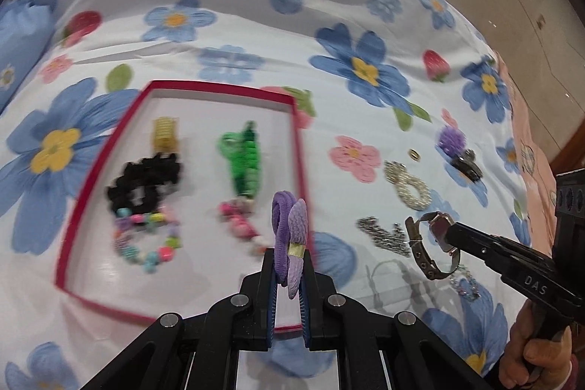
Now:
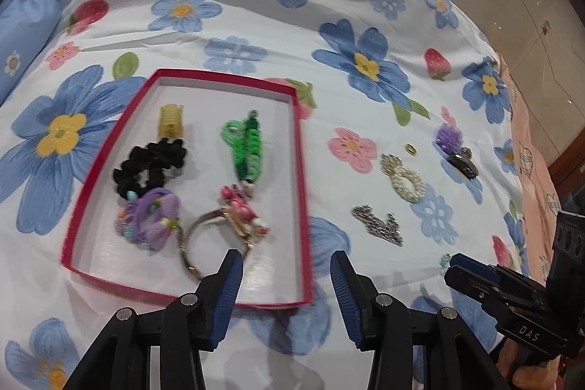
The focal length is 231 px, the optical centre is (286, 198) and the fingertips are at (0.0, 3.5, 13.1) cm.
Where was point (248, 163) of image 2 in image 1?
[246, 177]
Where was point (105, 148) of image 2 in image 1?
[98, 164]
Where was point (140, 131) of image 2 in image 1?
[134, 145]
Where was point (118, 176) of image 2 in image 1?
[113, 193]
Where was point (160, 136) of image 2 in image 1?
[154, 150]
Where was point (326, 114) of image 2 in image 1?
[326, 122]
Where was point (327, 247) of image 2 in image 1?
[332, 263]
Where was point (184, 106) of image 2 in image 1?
[179, 118]
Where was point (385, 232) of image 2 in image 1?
[392, 243]
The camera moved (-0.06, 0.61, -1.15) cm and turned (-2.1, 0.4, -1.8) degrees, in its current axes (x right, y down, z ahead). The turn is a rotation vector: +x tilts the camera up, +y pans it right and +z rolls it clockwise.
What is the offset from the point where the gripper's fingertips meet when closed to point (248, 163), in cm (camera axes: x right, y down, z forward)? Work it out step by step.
Match in image 1: (246, 177)
Lens distortion: small
With the camera's turn undone = (246, 177) rotated by (2.1, -0.4, 1.8) degrees = (245, 167)
Disparity in y = 167 - 163 = 4 px, too small to triangulate
Depth ≈ 22.4 cm
Right of the camera = (x - centre x) × depth / focal length = (248 - 286) × 22.4 / 231 = -3.7 cm
Down from the camera = (y - centre y) × depth / focal length = (163 - 198) × 22.4 / 231 = -3.4 cm
From the fingertips = (right, down, depth) - fingertips = (-3.7, -3.4, 22.4) - (0.0, 3.5, 13.1) = (-3.7, -6.9, 9.3) cm
Between the fingers? no
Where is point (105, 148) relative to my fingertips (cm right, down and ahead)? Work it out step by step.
Match in image 1: (98, 164)
Lens distortion: too large to triangulate
Depth ≈ 18.0 cm
Right of the camera ≈ -18.7 cm
Down from the camera ≈ -5.1 cm
From the fingertips = (right, down, depth) - fingertips = (-18.7, -5.1, 18.0) - (0.0, 3.5, 13.1) = (-18.7, -8.6, 4.9) cm
Between the fingers? no
